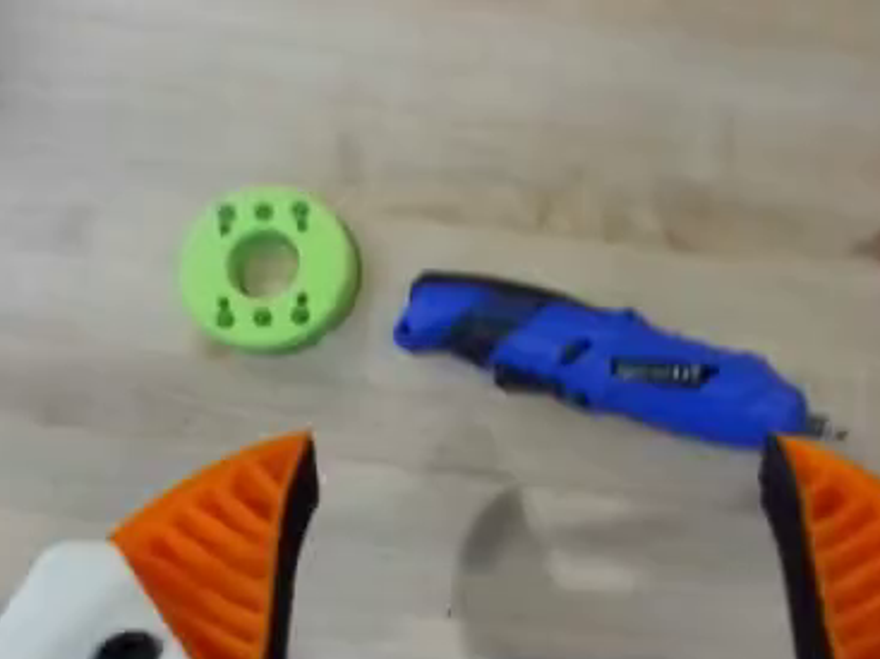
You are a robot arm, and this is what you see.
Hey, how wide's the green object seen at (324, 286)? 9.1 cm.
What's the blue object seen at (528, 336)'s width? 5.3 cm.
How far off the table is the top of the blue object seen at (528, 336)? 4.4 cm.
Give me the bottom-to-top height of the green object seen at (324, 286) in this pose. 2.1 cm.
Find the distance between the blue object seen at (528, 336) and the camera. 42.2 cm.
